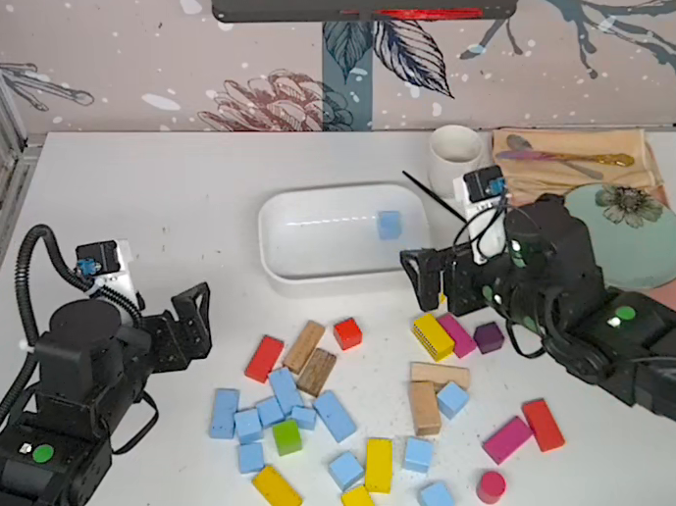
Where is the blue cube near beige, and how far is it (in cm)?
(450, 400), 89.7 cm
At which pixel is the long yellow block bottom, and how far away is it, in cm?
(359, 500), 84.0 cm
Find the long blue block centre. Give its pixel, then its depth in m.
(338, 424), 0.902 m
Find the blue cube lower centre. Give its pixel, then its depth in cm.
(345, 468), 85.2 cm
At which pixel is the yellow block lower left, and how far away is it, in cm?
(272, 487), 85.0 cm
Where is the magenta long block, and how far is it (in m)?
(502, 444), 0.881 m
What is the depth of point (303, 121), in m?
1.251
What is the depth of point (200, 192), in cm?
114.4
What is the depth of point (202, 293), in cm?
75.4
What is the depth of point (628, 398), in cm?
57.3
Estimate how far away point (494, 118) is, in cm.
124.9
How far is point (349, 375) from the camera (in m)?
0.947
